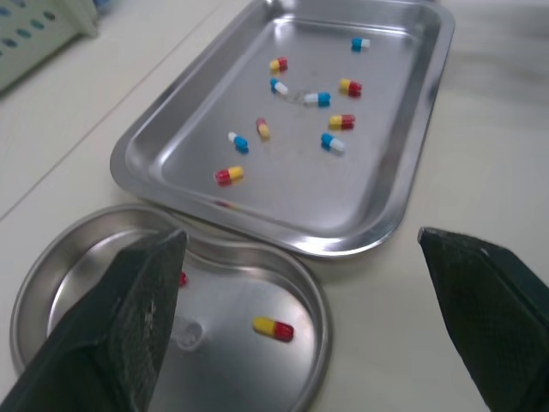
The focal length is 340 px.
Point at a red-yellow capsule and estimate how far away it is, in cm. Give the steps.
Position in the image: (273, 328)
Edges: (253, 322), (293, 335)
Size in the image = sqrt((293 - 253)^2 + (335 - 322)^2) = 42 px
Actual size: about 2.2 cm
Distance = focal length * actual size / size in the image = 340 * 2.2 / 42 = 17.8 cm
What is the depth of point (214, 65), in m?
0.319
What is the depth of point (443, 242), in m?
0.087
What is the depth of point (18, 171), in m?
0.274
